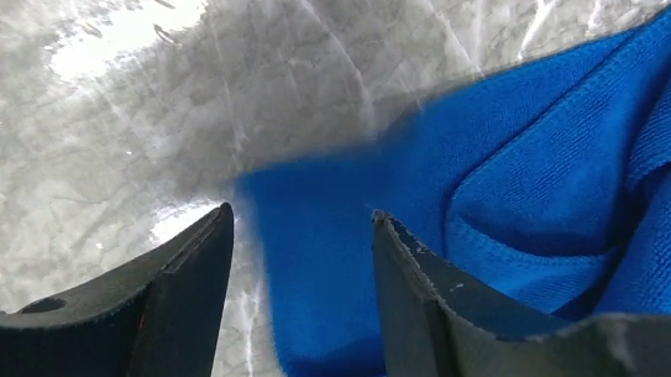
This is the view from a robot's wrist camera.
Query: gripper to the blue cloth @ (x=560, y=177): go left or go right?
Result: right
